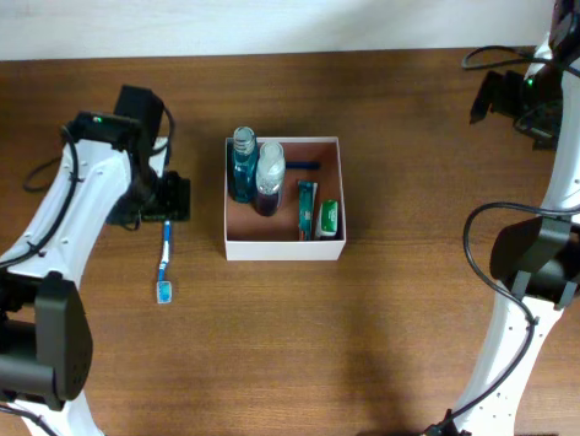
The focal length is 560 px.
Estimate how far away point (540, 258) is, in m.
0.579
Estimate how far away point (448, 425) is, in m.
0.724
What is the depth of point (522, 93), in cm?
73.5
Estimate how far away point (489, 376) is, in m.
0.657
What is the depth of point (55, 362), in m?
0.473
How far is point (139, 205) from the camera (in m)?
0.743
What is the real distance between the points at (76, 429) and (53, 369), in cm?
14.8
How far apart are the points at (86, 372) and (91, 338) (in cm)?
3.3
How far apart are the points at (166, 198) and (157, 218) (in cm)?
2.9
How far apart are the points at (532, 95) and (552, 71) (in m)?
0.049
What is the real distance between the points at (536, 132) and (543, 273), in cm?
23.8
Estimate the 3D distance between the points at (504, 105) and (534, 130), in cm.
5.3
